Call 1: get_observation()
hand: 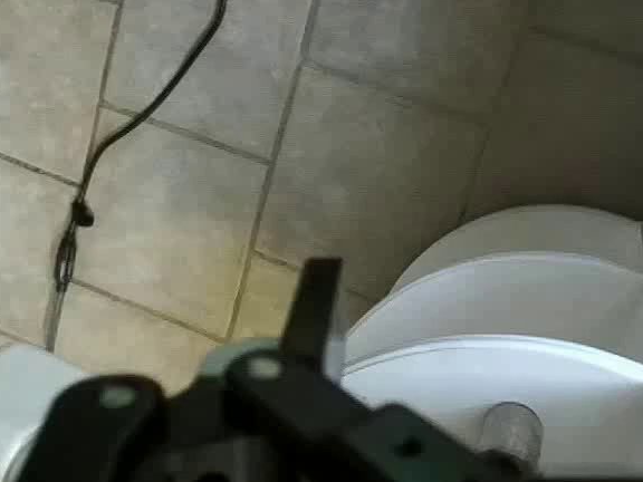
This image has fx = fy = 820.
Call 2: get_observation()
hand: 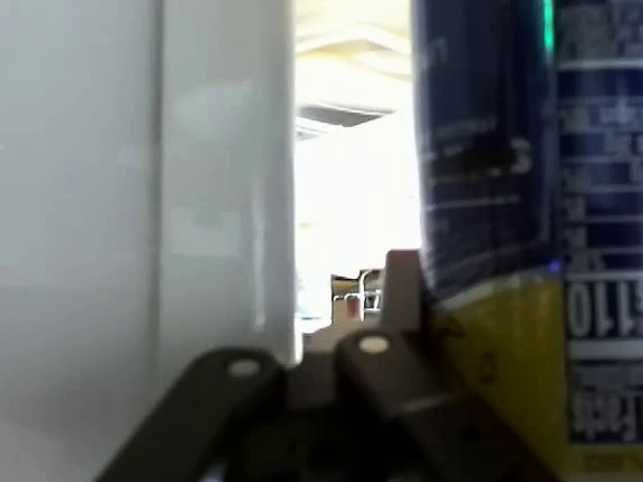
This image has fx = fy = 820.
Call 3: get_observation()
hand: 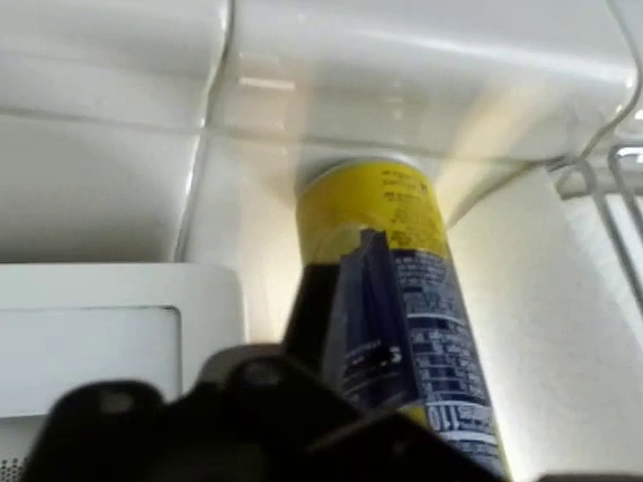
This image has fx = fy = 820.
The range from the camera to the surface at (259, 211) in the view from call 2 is 15cm.
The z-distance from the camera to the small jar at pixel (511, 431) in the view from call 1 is 54cm.
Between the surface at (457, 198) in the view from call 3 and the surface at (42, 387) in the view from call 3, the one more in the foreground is the surface at (42, 387) in the view from call 3.
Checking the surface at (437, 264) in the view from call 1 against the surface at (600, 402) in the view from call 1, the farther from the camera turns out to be the surface at (437, 264) in the view from call 1.
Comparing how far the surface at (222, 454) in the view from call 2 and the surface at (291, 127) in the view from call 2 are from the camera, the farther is the surface at (291, 127) in the view from call 2.
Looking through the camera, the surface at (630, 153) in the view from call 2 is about 11cm away.
